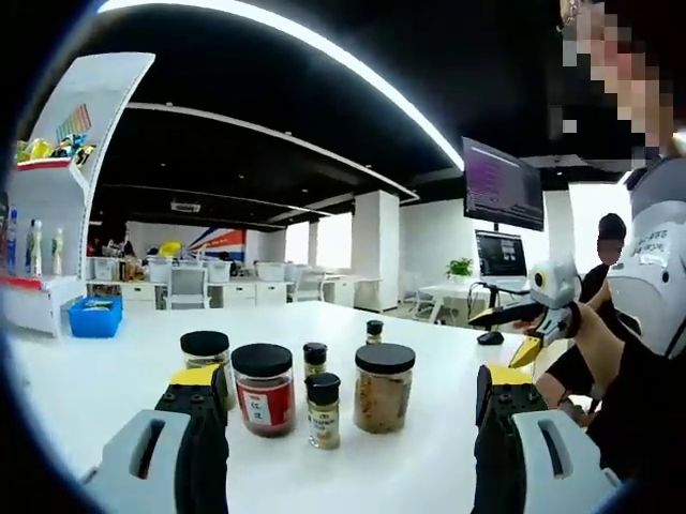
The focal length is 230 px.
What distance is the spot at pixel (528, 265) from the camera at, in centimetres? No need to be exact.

337 centimetres

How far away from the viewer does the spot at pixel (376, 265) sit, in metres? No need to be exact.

4.43 metres

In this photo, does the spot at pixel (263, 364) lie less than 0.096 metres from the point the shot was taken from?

no

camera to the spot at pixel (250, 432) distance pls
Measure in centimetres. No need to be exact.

23 centimetres

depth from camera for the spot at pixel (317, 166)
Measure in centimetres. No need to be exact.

381 centimetres

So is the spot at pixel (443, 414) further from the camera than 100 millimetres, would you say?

yes

